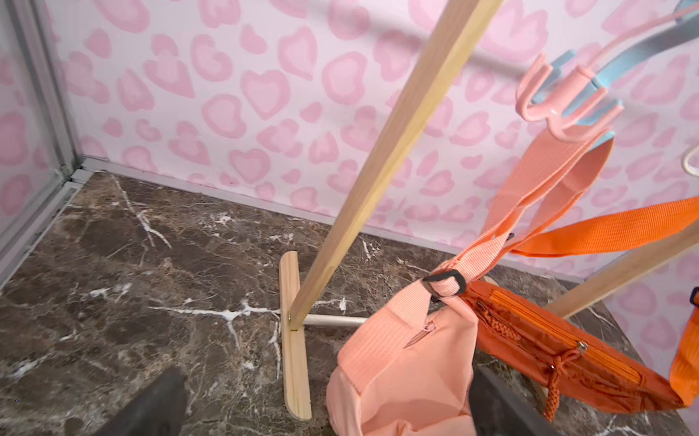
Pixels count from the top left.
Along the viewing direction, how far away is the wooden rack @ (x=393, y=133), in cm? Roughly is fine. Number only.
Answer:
21
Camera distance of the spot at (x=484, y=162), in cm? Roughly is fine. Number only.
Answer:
57
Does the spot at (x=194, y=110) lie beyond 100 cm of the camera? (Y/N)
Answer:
N
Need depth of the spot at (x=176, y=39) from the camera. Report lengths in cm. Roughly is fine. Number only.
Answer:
38
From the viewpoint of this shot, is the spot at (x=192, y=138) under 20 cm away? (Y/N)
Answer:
N
